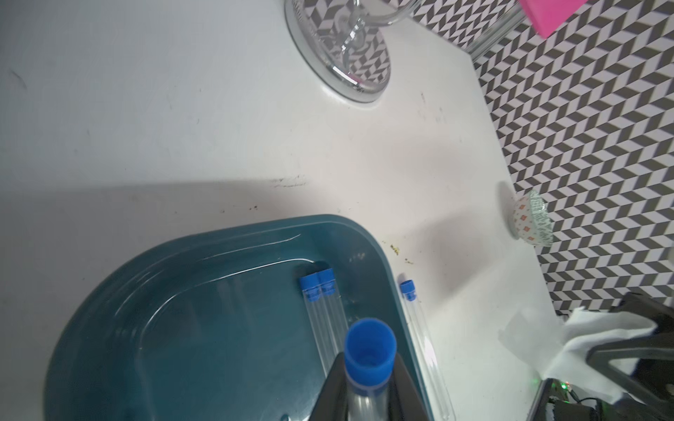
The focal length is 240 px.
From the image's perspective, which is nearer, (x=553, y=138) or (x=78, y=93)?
(x=78, y=93)

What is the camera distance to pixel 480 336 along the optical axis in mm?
348

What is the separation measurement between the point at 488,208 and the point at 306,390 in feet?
1.45

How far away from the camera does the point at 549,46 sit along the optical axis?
0.54 metres

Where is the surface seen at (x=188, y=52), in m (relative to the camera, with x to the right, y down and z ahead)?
(-0.137, -0.132, 0.193)

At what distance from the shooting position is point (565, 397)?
43.7 centimetres

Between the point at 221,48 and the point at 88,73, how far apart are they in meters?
0.10

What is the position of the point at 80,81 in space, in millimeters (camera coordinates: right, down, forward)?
(-173, -84, 148)

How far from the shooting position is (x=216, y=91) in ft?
0.65

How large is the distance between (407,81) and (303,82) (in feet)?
0.69

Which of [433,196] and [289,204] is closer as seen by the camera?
[289,204]

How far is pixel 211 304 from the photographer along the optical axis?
159mm

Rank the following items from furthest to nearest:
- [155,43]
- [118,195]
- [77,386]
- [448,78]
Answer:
[448,78]
[155,43]
[118,195]
[77,386]

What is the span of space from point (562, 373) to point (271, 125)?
0.33 m

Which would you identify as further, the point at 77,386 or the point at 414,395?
the point at 77,386

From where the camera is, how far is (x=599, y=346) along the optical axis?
0.18m

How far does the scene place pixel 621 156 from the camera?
1.627 ft

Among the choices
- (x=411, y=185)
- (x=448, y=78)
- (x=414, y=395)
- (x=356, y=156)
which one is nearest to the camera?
(x=414, y=395)

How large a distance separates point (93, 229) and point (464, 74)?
0.68m

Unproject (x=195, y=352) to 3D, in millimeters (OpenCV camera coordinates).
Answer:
(-102, 76, 148)

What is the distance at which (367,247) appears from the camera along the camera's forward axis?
17.6cm

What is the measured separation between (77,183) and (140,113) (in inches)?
2.27

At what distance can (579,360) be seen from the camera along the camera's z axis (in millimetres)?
192
